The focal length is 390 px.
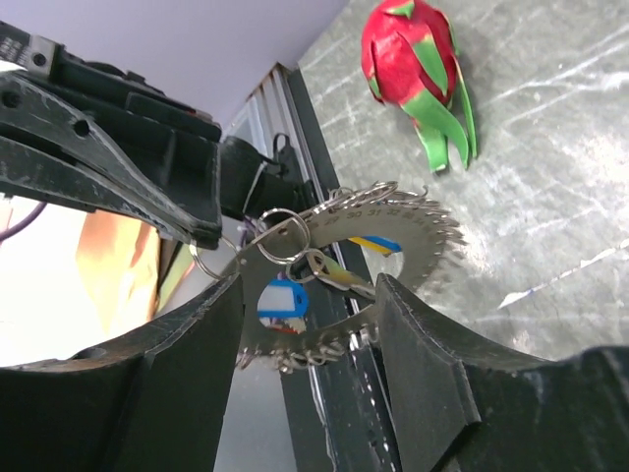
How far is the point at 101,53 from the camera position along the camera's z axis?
1.984 ft

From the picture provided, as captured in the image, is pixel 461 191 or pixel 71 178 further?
pixel 461 191

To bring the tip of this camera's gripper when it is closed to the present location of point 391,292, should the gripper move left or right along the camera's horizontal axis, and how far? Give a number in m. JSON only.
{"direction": "right", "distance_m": 0.027}

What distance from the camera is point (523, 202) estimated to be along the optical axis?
12.38 inches

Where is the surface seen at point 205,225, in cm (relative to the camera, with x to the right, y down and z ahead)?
(-4.7, -0.3, 15.6)

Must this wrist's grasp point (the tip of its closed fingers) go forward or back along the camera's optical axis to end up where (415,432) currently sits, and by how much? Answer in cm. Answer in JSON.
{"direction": "back", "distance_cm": 6.2}

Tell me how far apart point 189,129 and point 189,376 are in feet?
0.512

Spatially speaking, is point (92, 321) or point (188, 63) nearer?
point (188, 63)

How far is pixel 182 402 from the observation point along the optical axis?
0.280ft

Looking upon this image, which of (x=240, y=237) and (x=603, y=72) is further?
(x=240, y=237)

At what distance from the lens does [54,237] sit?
1.338 metres

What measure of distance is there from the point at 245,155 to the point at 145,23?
12.98 inches

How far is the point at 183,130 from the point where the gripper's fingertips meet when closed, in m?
0.117

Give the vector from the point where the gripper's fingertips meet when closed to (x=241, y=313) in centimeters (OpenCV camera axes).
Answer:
(-2.4, 1.1, -0.8)

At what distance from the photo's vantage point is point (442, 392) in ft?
0.219

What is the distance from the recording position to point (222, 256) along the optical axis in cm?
62.4

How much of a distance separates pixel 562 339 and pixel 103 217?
2.987 ft

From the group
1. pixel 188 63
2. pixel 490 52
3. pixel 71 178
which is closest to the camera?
pixel 71 178

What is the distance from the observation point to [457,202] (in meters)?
0.358

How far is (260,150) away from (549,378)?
0.631 meters

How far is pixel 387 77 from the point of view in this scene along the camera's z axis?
0.362 m

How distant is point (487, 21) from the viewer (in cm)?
39.1

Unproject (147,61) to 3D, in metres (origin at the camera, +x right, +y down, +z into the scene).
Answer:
(-0.286, -0.283, 0.629)

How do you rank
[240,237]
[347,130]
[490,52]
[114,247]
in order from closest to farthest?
[490,52], [347,130], [240,237], [114,247]

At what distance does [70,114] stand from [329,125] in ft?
1.291

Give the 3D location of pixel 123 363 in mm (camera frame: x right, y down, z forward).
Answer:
(-34, 22, 65)

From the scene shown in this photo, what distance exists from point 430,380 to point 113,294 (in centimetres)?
83.7
